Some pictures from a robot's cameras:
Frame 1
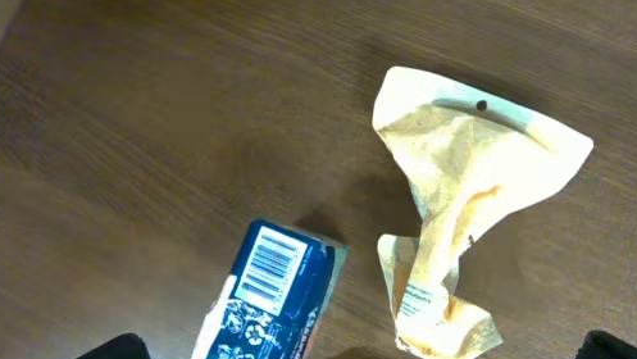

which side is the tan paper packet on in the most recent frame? Right
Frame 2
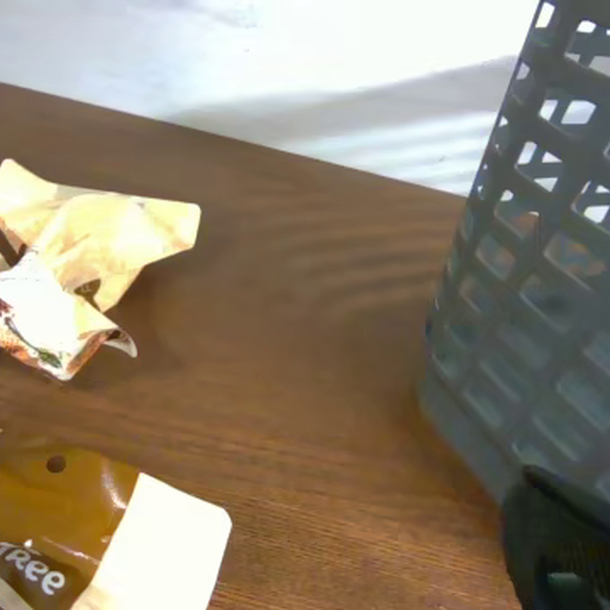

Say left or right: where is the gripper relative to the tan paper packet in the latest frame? Right
